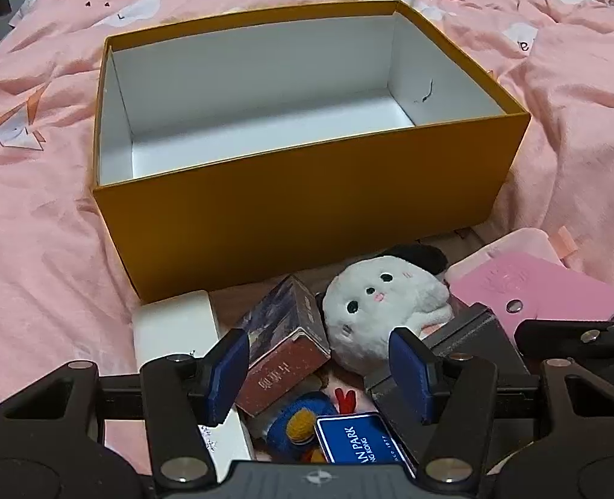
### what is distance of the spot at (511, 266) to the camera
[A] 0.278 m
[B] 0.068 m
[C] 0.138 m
A

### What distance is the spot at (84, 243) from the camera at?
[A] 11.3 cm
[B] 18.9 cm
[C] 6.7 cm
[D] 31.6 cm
D

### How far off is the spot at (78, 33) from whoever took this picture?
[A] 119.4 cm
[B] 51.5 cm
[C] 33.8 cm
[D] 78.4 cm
B

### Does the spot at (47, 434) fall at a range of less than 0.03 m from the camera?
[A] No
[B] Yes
A

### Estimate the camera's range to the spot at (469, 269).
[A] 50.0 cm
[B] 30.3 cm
B

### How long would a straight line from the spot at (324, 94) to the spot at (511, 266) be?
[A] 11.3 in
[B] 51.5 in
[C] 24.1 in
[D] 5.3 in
A

